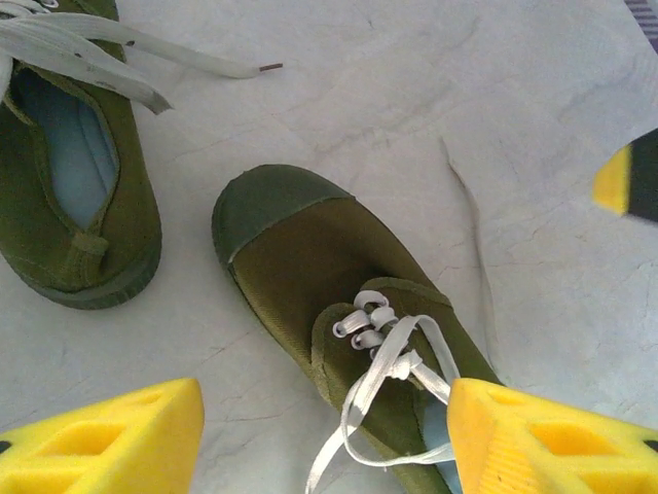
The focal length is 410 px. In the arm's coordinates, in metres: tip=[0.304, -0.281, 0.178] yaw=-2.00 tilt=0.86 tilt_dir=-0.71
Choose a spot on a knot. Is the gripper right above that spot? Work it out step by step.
Knot: at (409, 360)
Spot straight below the gripper: (241, 401)
Offset right in the picture: about 0.070 m
Offset up in the picture: about 0.019 m
Picture right, in the arm's axes = (cos(yaw), sin(yaw)) = (cos(-2.00), sin(-2.00)) = (-0.416, -0.909)
Picture up, in the arm's axes = (-sin(yaw), cos(yaw)) = (0.909, -0.416)
Move = offset right * picture right + offset up * picture up = 0.070 * (-0.416, -0.909) + 0.019 * (0.909, -0.416) = (-0.012, -0.072) m
New position = tip + move = (0.304, -0.281) + (-0.012, -0.072) = (0.292, -0.353) m
Distance to move = sqrt((-0.012)^2 + (-0.072)^2) = 0.073 m
Lined up (within 0.02 m)? 0.073 >= 0.02, so no
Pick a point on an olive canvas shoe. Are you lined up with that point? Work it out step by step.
Olive canvas shoe: at (65, 79)
Spot straight below the gripper: (241, 401)
Offset right in the picture: about -0.101 m
Offset up in the picture: about 0.143 m
Picture right, in the arm's axes = (cos(yaw), sin(yaw)) = (cos(-2.00), sin(-2.00)) = (-0.416, -0.909)
Picture up, in the arm's axes = (-sin(yaw), cos(yaw)) = (0.909, -0.416)
Move = offset right * picture right + offset up * picture up = -0.101 * (-0.416, -0.909) + 0.143 * (0.909, -0.416) = (0.172, 0.032) m
New position = tip + move = (0.304, -0.281) + (0.172, 0.032) = (0.476, -0.249) m
Distance to move = sqrt(0.172^2 + 0.032^2) = 0.175 m
Lined up (within 0.02 m)? 0.175 >= 0.02, so no
